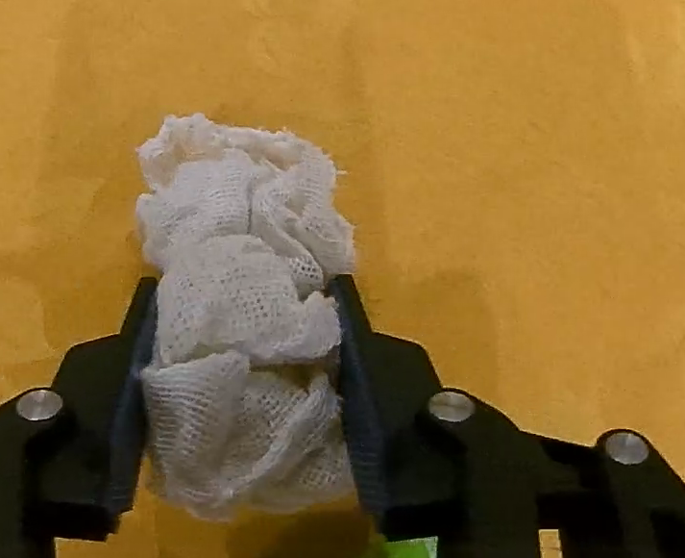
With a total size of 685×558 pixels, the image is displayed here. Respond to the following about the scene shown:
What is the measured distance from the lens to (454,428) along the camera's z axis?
8.1 cm

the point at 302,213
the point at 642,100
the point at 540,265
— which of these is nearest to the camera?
the point at 302,213

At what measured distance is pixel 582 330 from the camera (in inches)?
5.58

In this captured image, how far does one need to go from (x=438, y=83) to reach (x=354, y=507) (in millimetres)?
118

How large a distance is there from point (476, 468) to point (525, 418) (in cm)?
6.5

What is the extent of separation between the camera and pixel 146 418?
9.1 centimetres

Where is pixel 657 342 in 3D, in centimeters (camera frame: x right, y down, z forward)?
(8.3, 2.0, 14.0)

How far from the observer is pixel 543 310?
0.143 metres

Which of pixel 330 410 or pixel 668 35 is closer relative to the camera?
pixel 330 410

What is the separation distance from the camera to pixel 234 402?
0.094 meters

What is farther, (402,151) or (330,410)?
(402,151)

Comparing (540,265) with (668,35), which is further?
(668,35)

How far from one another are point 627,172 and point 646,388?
62mm

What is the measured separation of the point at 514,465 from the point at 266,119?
0.390 ft

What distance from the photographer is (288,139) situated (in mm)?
130

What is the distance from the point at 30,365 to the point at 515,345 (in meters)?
0.118

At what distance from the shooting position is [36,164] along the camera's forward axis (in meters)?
0.152

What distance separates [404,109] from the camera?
163 millimetres

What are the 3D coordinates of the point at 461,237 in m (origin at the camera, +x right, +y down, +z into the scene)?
(0.030, -0.010, 0.150)

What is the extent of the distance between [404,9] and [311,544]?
15.8 centimetres

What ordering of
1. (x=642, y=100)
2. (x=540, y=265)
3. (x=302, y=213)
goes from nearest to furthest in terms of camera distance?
(x=302, y=213) < (x=540, y=265) < (x=642, y=100)

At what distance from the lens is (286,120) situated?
0.161 metres

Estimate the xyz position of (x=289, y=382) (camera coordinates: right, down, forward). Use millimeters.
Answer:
(-9, 18, 100)
